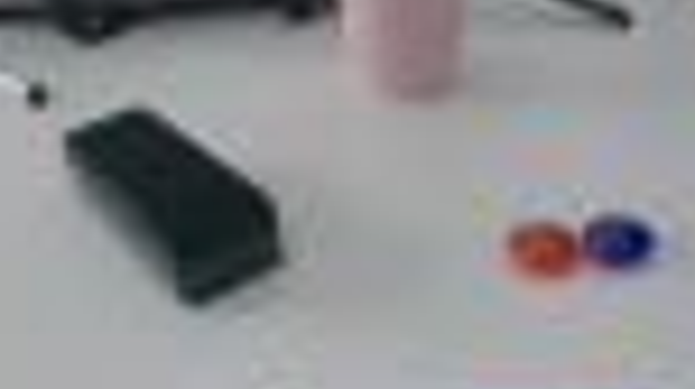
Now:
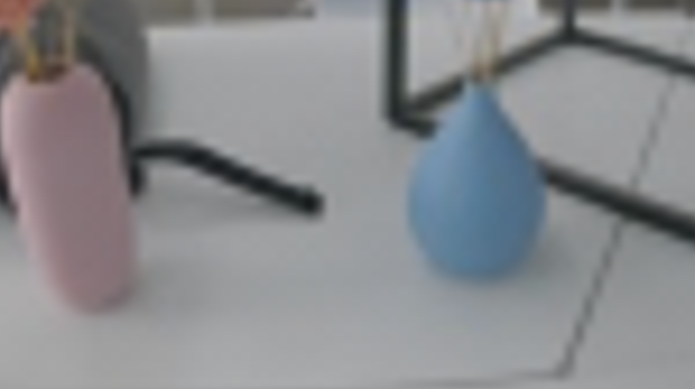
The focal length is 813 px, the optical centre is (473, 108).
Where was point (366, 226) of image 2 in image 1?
[679, 39]
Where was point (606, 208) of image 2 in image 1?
out of view
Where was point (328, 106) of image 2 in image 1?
out of view
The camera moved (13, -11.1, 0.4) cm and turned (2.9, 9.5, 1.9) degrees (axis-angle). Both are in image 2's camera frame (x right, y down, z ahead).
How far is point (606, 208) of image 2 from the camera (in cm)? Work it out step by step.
Match in image 1: out of view, so can't triangulate
Estimated depth ≈ 62.8 cm
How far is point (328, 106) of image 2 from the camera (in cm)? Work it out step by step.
Match in image 1: out of view, so can't triangulate
Estimated depth ≈ 79.0 cm
